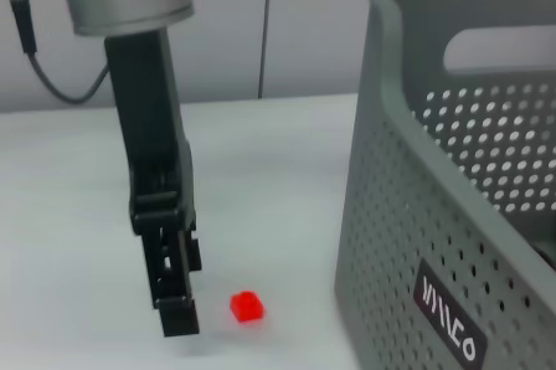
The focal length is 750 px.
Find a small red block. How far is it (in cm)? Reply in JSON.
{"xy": [246, 304], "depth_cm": 44.8}
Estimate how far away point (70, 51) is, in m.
0.686
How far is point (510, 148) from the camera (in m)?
0.462
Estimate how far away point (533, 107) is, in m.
0.450
